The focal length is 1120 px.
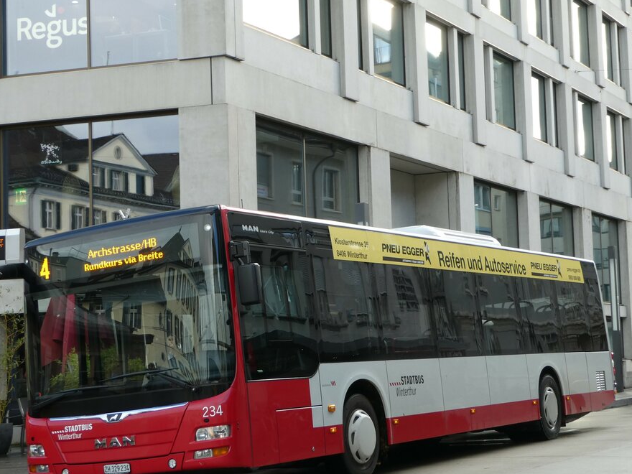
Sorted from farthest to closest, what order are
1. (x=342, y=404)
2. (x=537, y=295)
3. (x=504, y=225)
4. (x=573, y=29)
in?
(x=573, y=29)
(x=504, y=225)
(x=537, y=295)
(x=342, y=404)

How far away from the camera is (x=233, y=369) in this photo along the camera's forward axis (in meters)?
11.1

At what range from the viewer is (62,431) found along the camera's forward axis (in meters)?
11.6

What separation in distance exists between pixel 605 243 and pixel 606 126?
4379 mm

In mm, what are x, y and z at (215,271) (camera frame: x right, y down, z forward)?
(-1009, 351, 11249)

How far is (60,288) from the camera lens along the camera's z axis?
11801mm

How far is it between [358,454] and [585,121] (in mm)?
29803

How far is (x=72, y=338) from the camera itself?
11.6 m

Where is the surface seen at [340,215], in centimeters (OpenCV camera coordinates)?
(55, -49, 2518)

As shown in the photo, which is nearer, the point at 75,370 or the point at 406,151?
the point at 75,370

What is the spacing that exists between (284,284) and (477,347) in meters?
4.95

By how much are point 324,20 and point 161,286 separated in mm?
14772

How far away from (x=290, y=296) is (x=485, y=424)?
5128mm

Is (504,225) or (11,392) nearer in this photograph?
(11,392)

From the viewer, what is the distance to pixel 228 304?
1116cm

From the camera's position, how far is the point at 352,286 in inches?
533

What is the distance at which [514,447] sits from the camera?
17470 millimetres

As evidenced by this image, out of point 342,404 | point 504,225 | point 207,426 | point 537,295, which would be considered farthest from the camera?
point 504,225

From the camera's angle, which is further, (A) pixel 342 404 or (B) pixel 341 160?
(B) pixel 341 160

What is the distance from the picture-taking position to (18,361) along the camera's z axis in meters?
19.3

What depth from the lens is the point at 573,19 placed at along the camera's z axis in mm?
40133

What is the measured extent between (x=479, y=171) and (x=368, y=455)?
61.4 ft

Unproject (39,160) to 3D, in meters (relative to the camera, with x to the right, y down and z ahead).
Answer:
(-5.45, -1.51, 21.92)
